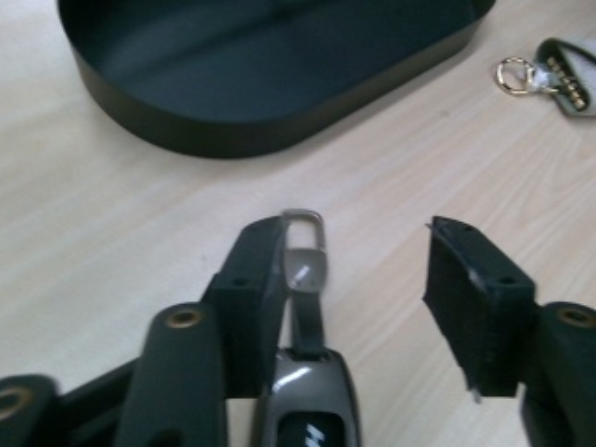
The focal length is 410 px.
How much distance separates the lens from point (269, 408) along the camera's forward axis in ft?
0.473

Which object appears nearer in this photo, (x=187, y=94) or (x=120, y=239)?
(x=120, y=239)

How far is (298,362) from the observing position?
6.01 inches

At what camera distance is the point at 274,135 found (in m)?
0.199

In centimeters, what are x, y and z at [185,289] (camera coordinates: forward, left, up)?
(17.5, 4.8, -2.8)

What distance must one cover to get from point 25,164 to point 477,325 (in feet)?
0.646

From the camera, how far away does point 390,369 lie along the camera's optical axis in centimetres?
17.5

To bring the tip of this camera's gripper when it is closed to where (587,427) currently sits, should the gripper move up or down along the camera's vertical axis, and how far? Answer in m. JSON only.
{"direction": "down", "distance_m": 0.019}

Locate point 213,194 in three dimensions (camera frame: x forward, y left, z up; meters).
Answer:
(0.197, 0.040, 0.014)

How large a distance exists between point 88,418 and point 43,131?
0.172 metres

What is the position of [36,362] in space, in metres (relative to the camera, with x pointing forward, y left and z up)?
(0.153, 0.096, -0.051)

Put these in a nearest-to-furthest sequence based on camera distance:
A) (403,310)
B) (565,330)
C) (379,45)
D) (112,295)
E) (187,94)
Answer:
1. (565,330)
2. (112,295)
3. (403,310)
4. (187,94)
5. (379,45)

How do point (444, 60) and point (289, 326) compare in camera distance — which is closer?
point (289, 326)

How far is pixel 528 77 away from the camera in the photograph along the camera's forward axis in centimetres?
27.8

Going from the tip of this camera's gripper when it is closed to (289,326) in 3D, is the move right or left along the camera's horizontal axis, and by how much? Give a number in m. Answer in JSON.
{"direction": "left", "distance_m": 0.019}

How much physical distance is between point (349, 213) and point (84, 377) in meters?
0.134

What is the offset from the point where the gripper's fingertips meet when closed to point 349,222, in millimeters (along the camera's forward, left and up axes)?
(91, -11, 8)

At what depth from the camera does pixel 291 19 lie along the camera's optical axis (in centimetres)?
26.1

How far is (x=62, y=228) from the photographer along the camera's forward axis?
177 millimetres

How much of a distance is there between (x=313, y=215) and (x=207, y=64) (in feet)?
0.359

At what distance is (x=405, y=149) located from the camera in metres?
0.232

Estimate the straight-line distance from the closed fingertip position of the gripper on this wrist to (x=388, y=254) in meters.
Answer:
0.092

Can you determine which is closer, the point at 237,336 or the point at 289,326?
the point at 237,336

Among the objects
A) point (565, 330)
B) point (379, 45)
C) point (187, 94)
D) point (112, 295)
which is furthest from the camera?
point (379, 45)

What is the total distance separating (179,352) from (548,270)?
8.52 inches

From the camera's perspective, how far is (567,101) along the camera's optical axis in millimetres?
270

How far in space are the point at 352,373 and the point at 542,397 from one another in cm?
11.2
